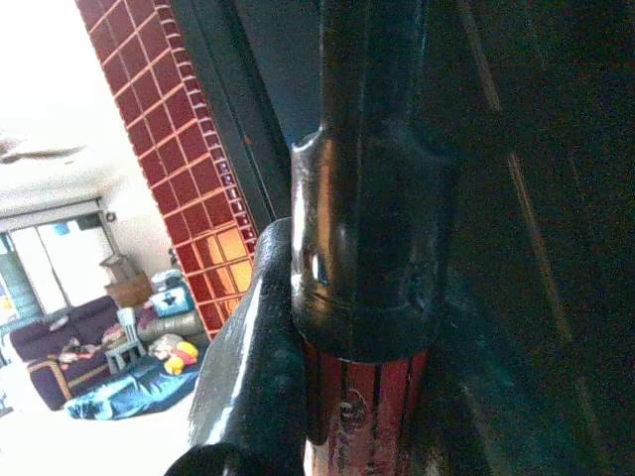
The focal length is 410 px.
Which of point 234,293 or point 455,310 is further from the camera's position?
point 234,293

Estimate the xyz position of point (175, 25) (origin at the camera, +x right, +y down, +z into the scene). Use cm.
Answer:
(-18.0, -25.9, 49.7)

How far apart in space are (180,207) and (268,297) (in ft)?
1.782

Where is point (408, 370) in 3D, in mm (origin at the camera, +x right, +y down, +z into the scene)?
(13, 20, 61)

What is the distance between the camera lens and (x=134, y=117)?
560mm

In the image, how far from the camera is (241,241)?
1.794ft

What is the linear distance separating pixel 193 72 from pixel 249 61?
76mm

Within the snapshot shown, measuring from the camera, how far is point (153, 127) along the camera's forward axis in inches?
21.62

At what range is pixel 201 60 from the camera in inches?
19.84

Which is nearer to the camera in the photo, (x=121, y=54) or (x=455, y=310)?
(x=455, y=310)

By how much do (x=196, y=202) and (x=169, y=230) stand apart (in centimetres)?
7.3

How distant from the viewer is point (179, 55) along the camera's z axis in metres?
0.501

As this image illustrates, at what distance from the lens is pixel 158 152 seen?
559 mm

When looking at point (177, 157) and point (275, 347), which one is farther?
point (177, 157)

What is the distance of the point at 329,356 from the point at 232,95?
51.2 centimetres

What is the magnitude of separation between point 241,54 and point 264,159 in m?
0.141

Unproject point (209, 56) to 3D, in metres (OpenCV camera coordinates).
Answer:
(-0.139, -0.224, 0.504)

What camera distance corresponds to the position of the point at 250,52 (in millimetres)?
543

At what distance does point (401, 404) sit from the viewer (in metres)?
0.064

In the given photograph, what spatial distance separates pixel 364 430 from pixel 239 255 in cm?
50.2

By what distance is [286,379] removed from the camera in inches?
2.23
